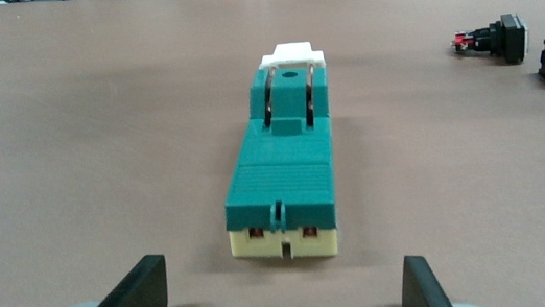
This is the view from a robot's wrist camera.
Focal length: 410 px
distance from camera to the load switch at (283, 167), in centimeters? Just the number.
17.4
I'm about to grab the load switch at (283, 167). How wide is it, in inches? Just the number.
1.7
